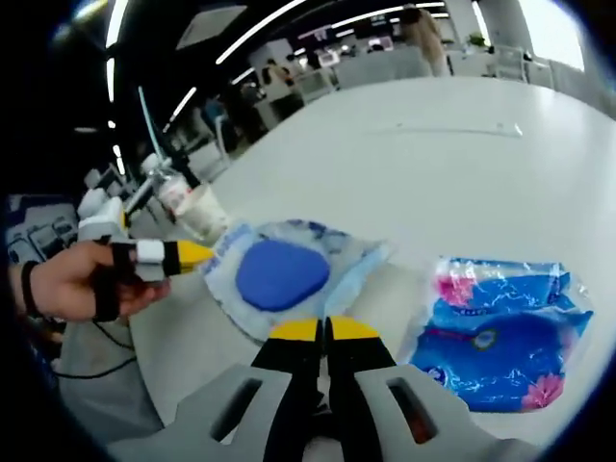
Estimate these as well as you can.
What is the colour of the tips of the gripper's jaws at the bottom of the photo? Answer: Yellow and black
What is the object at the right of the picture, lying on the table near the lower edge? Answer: It is a shiny blue plastic packet decorated with pink flowers.
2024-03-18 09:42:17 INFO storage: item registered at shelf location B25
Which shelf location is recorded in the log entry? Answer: The recorded shelf location is B25.
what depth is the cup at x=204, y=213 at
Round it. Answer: 10 inches
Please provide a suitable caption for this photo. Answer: Two grippers are positioned over a table with plastic packaging in a busy indoor workspace.
